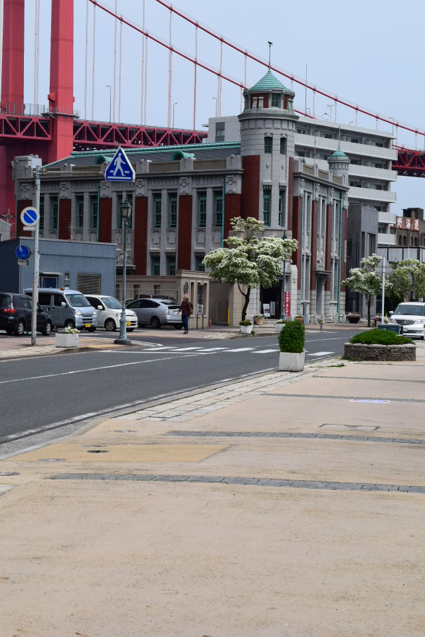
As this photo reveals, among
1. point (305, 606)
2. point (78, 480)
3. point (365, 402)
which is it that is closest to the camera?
point (305, 606)

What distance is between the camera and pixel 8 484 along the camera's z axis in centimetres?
842

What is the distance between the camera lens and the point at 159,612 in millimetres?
4844

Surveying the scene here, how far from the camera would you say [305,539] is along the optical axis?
6.38 metres

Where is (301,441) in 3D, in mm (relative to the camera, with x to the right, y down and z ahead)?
(1078, 1487, 11281)

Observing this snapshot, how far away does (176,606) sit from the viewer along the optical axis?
4.93 m

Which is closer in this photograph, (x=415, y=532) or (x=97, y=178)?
(x=415, y=532)

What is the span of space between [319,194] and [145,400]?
60.2 m

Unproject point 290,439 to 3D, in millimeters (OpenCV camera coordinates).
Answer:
(958, 1488, 11477)

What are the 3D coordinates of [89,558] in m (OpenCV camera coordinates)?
(-0.77, 1.51, 5.86)

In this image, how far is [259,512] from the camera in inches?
283

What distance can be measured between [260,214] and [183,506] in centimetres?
6005

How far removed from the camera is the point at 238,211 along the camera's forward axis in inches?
2640

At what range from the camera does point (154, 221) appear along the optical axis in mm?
71312

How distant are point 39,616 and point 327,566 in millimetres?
1848

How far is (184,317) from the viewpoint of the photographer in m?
44.7

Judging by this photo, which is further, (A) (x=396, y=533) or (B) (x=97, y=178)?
(B) (x=97, y=178)

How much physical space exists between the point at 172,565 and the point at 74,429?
24.0ft

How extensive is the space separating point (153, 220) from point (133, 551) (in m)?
66.0

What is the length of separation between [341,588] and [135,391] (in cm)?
1292

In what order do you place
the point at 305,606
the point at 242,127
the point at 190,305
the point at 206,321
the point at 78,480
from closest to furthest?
the point at 305,606
the point at 78,480
the point at 190,305
the point at 206,321
the point at 242,127

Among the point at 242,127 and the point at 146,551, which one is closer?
the point at 146,551

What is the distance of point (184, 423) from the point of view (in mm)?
13242
